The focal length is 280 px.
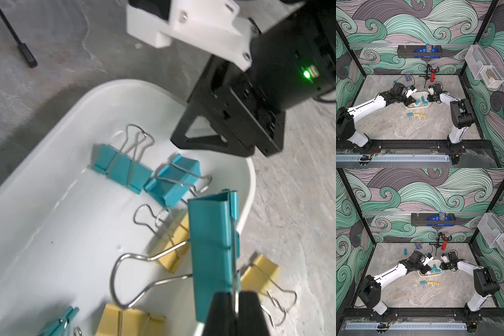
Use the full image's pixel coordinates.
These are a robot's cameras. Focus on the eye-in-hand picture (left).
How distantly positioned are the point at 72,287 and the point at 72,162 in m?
0.098

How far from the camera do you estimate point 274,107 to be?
0.192 metres

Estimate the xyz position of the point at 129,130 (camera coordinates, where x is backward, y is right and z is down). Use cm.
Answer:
(-30.6, -3.7, -3.7)

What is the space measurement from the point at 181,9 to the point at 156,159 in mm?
153

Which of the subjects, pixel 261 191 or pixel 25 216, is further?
pixel 261 191

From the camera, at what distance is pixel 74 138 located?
259mm

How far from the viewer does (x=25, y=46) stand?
336 millimetres

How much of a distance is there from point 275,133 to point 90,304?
199 mm

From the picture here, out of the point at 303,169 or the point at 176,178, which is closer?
the point at 176,178

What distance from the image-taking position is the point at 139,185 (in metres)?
0.281

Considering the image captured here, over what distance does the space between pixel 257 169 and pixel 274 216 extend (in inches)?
2.16

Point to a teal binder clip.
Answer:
[211, 248]

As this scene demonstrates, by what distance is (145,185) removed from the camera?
0.286 m

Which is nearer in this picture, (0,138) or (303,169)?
(0,138)

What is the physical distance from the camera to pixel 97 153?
294 millimetres

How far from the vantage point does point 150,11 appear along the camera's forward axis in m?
0.185

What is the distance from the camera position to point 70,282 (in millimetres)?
261

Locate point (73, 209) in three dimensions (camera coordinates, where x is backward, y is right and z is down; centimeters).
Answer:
(-27.9, -8.0, 3.4)
